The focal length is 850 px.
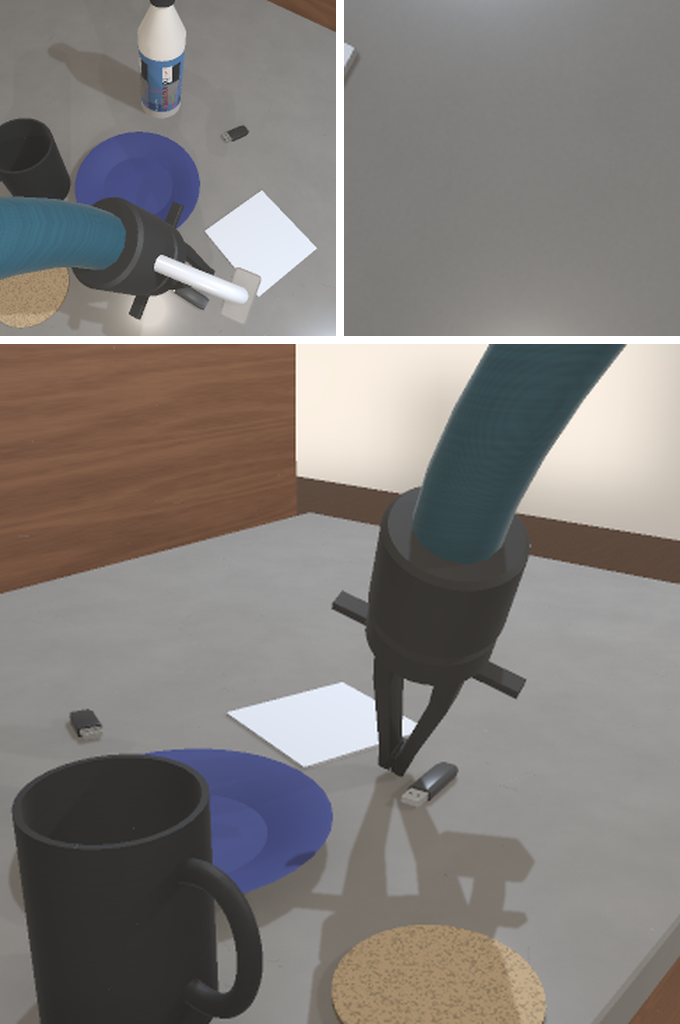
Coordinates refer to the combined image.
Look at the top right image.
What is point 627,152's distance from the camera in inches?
5.14

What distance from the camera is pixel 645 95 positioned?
13.1 centimetres

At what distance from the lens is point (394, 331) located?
0.433 feet

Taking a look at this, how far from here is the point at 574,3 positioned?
0.13 m

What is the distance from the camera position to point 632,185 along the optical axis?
13.0 centimetres
